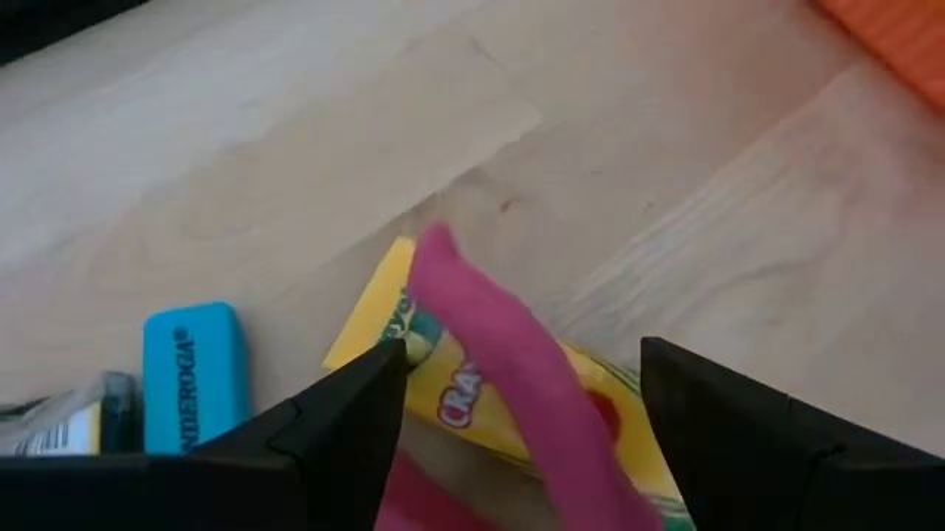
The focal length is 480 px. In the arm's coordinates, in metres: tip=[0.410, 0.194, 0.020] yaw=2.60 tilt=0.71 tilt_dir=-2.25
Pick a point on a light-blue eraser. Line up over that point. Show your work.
Light-blue eraser: at (188, 375)
Where the gripper would land: (520, 353)
Error right in the image ≈ -0.076 m
Error up in the image ≈ -0.005 m
Image right, in the arm's axes = (cos(yaw), sin(yaw)) = (cos(2.60), sin(2.60)) = (-0.857, 0.516)
Image up, in the arm's axes = (-sin(yaw), cos(yaw)) = (-0.516, -0.857)
Move = error right × image right + error up × image up = -0.076 × (-0.857, 0.516) + (-0.005) × (-0.516, -0.857) = (0.068, -0.035) m
Target = tip + move = (0.410, 0.194) + (0.068, -0.035) = (0.478, 0.159) m
Length of the move = √(0.068² + (-0.035)²) = 0.076 m
Lined up already (within 0.02 m)? 0.076 ≥ 0.02, so no
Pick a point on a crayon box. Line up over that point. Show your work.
Crayon box: at (442, 387)
Where the gripper would land: (520, 353)
Error right in the image ≈ -0.017 m
Error up in the image ≈ -0.007 m
Image right, in the arm's axes = (cos(yaw), sin(yaw)) = (cos(2.60), sin(2.60)) = (-0.857, 0.516)
Image up, in the arm's axes = (-sin(yaw), cos(yaw)) = (-0.516, -0.857)
Move = error right × image right + error up × image up = -0.017 × (-0.857, 0.516) + (-0.007) × (-0.516, -0.857) = (0.018, -0.003) m
Target = tip + move = (0.410, 0.194) + (0.018, -0.003) = (0.428, 0.191) m
Length of the move = √(0.018² + (-0.003)²) = 0.018 m
Lined up already (within 0.02 m)? 0.018 < 0.02, so yes
